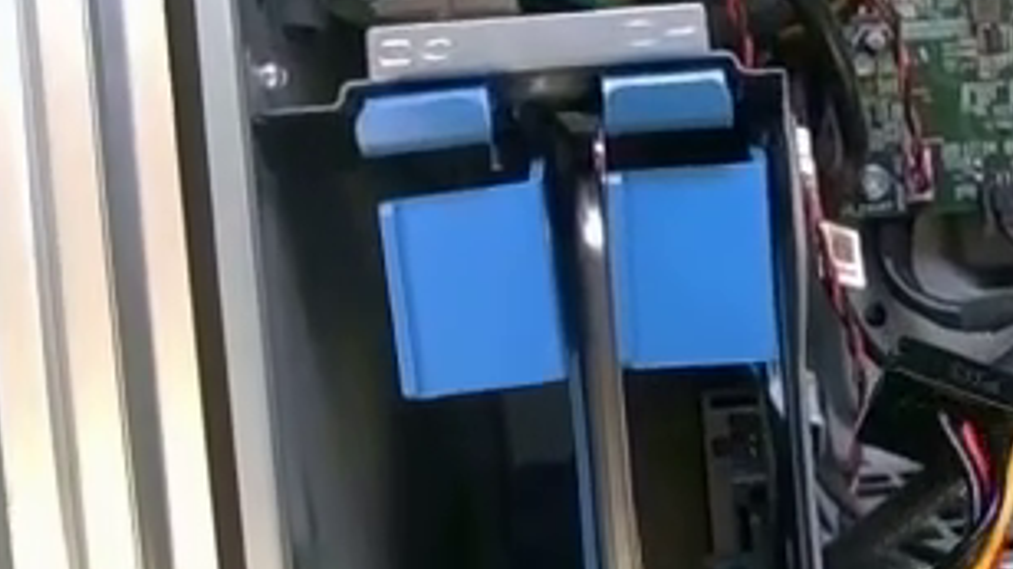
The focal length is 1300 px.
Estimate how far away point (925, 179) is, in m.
0.31
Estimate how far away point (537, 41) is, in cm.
17.0
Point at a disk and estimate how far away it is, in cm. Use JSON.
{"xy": [695, 264], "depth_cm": 17.2}
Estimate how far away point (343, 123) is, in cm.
17.1
